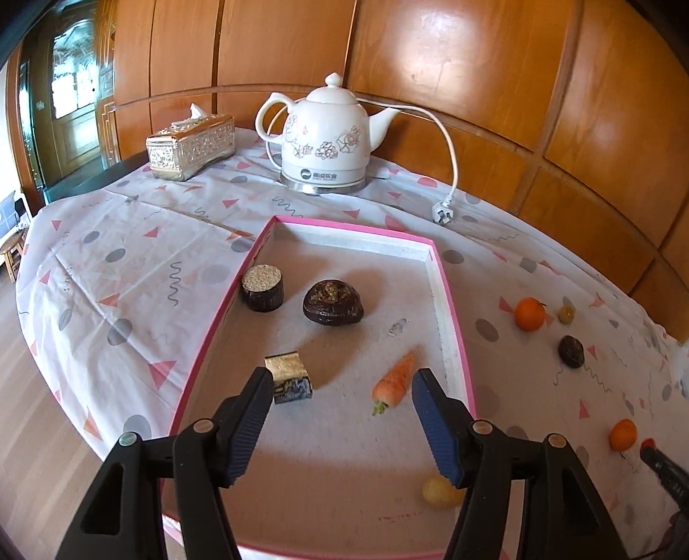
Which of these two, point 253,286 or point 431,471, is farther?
point 253,286

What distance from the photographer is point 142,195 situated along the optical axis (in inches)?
15.16

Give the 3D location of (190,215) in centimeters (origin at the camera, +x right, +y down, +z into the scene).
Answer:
(-22.3, -9.8, 34.4)

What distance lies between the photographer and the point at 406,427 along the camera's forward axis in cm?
16.9

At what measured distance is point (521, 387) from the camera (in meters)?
0.207

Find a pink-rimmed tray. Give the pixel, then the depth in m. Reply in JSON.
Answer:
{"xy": [455, 324], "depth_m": 0.213}

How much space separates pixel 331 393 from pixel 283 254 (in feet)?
0.538

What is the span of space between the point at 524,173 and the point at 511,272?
220 millimetres

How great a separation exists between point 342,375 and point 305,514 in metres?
0.106

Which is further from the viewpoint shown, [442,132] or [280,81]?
[280,81]

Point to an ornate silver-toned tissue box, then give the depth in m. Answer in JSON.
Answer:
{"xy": [191, 146], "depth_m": 0.415}

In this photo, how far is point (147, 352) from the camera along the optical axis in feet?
0.589

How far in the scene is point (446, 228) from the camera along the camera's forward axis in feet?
1.207

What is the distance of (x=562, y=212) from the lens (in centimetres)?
39.4

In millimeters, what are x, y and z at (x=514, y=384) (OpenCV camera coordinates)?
(162, 95, 209)

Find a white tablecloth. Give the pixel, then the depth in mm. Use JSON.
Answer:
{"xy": [122, 266], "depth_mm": 250}

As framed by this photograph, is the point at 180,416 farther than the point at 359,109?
No

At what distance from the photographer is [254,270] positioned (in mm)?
230

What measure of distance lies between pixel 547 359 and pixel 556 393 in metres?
0.045

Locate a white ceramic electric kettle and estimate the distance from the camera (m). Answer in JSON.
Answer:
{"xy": [322, 137], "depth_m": 0.363}

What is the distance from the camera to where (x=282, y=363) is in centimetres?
16.4

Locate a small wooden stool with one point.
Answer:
[13, 253]
